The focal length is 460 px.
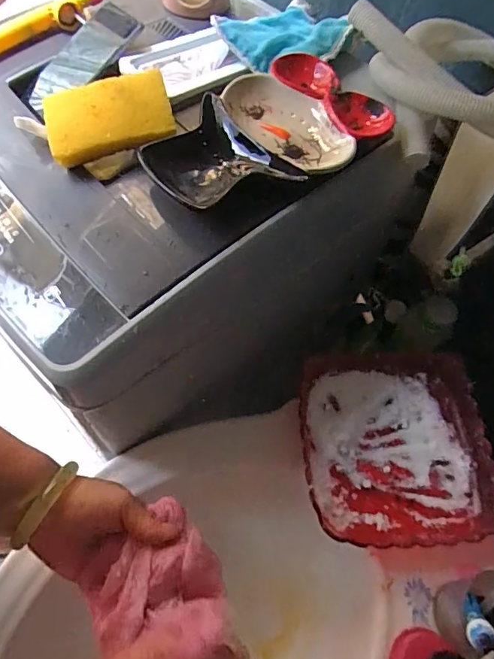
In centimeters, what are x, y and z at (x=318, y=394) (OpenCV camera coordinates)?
(8.6, 7.7, 56.9)

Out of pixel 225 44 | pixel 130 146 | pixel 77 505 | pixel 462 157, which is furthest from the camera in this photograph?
pixel 462 157

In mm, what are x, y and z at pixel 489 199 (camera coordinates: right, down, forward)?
(281, -151, 525)

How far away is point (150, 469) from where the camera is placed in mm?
540

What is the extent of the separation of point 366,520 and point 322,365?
0.572 ft

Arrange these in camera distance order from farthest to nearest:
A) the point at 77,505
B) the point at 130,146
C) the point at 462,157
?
the point at 462,157
the point at 130,146
the point at 77,505

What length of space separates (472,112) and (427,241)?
0.213m

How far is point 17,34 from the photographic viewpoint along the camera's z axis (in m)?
0.570

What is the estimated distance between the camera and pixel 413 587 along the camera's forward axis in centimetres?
50.5

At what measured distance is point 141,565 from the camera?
0.412m

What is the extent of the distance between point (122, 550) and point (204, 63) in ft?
1.754

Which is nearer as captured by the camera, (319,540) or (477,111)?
(477,111)

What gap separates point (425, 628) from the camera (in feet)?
1.587

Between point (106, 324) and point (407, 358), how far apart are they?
0.382m

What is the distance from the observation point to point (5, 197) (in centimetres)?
45.4

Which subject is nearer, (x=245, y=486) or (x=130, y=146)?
(x=130, y=146)

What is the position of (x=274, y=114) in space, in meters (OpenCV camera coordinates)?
(0.031, -0.242, 0.496)

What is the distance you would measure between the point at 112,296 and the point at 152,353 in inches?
2.50

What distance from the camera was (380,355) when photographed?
0.594 m

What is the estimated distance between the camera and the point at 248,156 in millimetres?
433

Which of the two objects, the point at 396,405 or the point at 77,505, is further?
the point at 396,405

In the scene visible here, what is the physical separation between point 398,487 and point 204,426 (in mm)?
232

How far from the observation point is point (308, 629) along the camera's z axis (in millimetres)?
550
